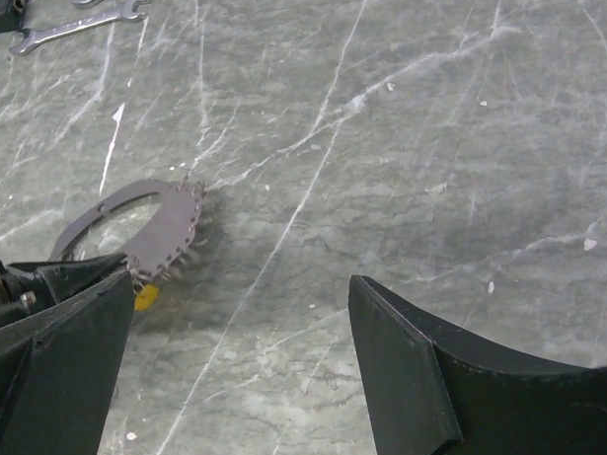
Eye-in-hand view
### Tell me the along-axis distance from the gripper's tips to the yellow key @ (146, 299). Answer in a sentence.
Moving straight along its axis, the tool tip reaches the level of the yellow key @ (146, 299) after 4.0 inches.

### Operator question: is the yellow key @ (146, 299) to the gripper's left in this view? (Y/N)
Y

